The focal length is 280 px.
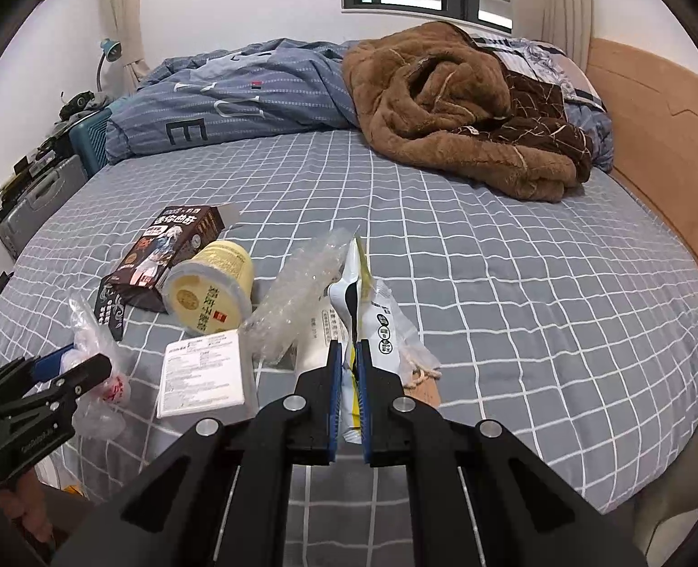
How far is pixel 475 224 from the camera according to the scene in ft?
1.250

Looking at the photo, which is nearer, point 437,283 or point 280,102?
point 437,283

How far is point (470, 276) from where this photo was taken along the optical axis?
309 millimetres

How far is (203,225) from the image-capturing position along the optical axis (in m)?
0.323

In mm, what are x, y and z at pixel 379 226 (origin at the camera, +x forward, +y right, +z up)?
(373, 41, 78)

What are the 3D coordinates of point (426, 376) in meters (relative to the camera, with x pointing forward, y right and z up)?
(0.220, 0.065, -0.079)

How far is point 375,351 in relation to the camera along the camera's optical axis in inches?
4.93

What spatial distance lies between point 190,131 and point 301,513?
0.949 m

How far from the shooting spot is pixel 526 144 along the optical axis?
42.1 centimetres

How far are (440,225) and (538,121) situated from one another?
1.363ft

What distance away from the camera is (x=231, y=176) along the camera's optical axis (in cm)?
53.0

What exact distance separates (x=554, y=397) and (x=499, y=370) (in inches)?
2.70

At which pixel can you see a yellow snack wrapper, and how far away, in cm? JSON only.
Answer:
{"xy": [360, 298], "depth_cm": 13.2}

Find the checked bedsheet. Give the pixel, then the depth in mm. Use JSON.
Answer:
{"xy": [503, 303], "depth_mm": 279}

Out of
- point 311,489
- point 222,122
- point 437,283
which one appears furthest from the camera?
point 222,122

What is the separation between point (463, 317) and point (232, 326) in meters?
0.226

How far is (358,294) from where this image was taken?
0.425ft

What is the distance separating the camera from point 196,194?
18.74 inches

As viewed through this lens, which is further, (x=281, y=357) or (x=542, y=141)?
(x=542, y=141)
